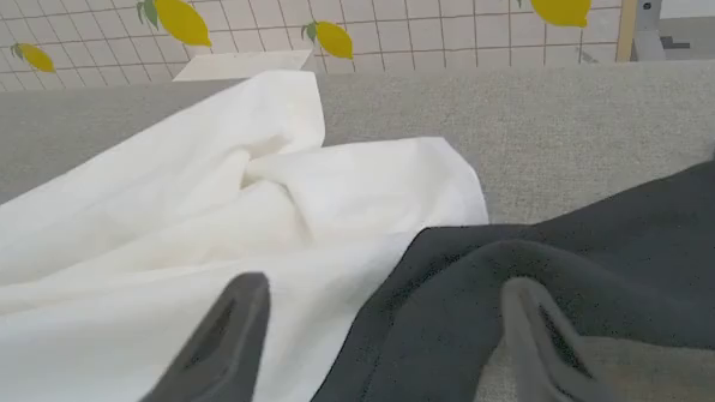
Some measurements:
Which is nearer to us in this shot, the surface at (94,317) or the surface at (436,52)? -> surface at (94,317)
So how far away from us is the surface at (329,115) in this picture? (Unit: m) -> 0.362
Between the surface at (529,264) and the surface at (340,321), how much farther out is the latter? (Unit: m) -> 0.041
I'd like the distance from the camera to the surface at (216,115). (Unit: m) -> 0.275
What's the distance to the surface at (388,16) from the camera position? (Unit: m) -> 0.899
